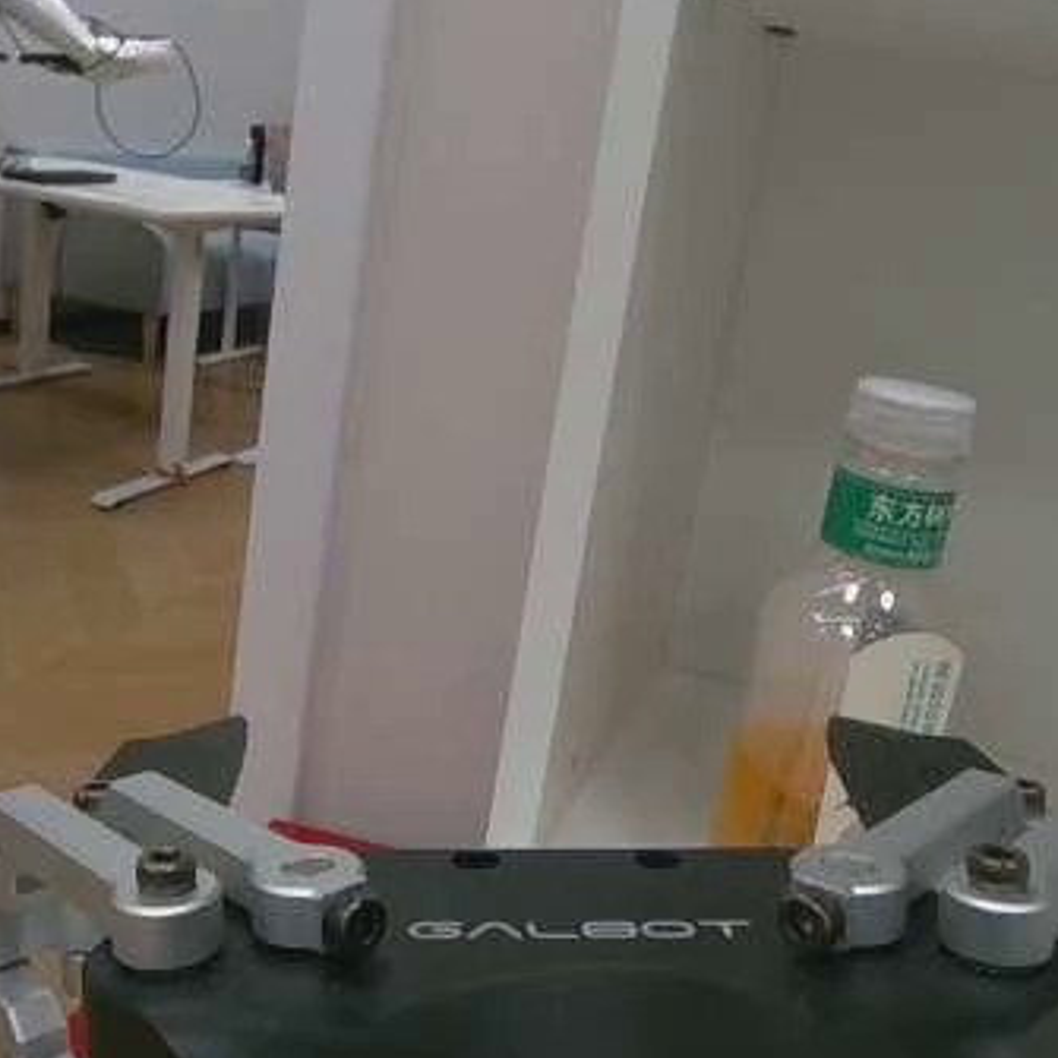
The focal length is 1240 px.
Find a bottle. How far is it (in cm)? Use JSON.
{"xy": [854, 642], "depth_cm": 40.8}
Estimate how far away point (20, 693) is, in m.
2.089
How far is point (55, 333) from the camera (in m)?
4.604
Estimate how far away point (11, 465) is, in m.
3.189
